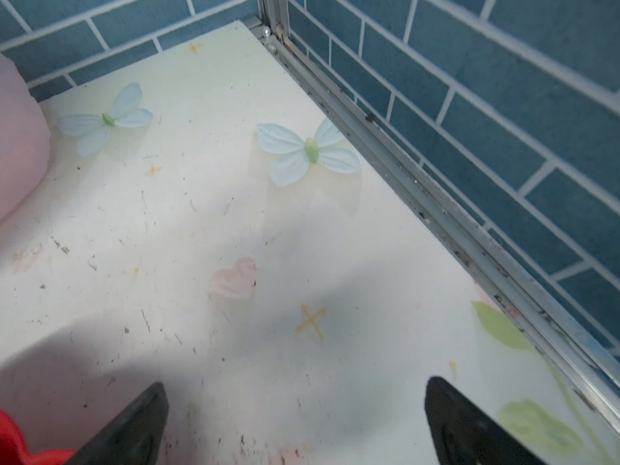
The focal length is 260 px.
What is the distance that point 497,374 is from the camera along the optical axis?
17.8cm

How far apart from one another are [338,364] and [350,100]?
0.317m

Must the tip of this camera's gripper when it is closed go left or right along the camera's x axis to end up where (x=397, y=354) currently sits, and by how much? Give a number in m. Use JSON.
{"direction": "right", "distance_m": 0.066}

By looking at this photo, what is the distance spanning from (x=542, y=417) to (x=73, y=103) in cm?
52.9

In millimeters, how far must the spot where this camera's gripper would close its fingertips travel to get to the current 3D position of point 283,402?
88

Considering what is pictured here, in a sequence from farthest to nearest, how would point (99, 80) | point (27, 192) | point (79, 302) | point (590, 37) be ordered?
point (99, 80), point (27, 192), point (79, 302), point (590, 37)

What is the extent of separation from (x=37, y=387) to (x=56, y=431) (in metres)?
0.035

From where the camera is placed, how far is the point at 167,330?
185mm

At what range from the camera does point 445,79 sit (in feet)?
0.789

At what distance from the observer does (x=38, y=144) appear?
0.238 metres

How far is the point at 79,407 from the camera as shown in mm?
161

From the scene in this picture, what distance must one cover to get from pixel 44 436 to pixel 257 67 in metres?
0.383

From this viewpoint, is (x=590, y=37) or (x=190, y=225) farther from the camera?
(x=190, y=225)

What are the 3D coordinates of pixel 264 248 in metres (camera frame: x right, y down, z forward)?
(-0.039, 0.013, 0.217)

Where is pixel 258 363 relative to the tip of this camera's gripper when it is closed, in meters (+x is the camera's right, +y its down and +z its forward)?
(-0.028, 0.032, 0.082)

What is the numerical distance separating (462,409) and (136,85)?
1.404 feet

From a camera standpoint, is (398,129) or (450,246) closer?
(450,246)

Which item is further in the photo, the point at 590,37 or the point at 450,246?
the point at 450,246

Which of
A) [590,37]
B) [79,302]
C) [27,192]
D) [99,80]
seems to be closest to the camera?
[590,37]

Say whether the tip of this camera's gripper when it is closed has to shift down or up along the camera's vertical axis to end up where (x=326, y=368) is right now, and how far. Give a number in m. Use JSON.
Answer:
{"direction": "down", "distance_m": 0.033}

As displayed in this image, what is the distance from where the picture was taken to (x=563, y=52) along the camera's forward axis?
0.167 meters

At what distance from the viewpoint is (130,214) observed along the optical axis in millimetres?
232

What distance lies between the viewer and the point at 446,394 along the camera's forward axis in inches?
3.34

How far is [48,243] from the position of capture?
21.7 centimetres

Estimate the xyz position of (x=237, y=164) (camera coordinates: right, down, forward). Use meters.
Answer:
(-0.074, -0.063, 0.259)

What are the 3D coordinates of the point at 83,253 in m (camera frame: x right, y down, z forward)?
(-0.200, 0.017, 0.213)
